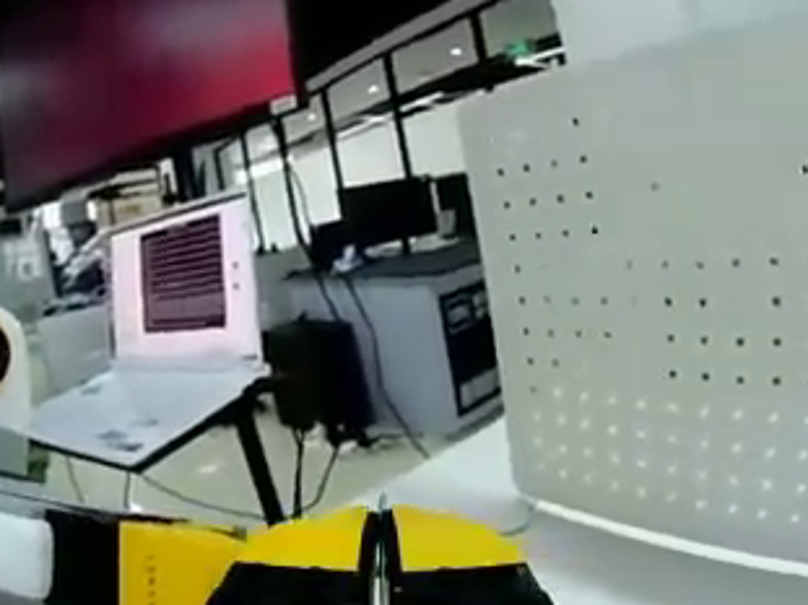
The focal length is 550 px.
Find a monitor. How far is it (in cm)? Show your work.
Pixel: (385, 209)
Endpoints: (344, 220), (431, 204)
Span in the image = √((431 − 344)² + (220 − 204)²) = 88 px
Real span ≈ 50.6 cm
Distance from the camera = focal length × real span ÷ span in the image = 550 × 50.6 ÷ 88 = 316.2 cm
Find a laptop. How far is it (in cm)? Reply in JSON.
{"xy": [183, 260], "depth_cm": 76.5}
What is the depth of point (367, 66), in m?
4.952
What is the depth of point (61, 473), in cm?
235.4
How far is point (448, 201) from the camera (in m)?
4.182
